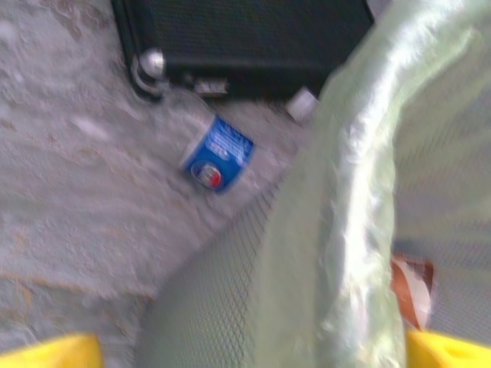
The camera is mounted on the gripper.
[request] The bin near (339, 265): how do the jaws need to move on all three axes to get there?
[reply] right 1.5 centimeters, then up 3.4 centimeters, then back 1.3 centimeters
